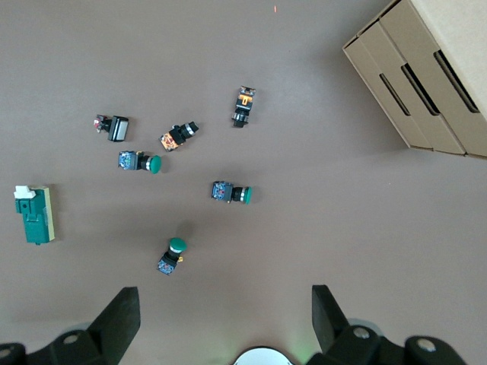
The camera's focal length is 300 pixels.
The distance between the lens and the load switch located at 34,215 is 61 centimeters.
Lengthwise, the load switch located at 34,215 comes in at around 13 centimeters.
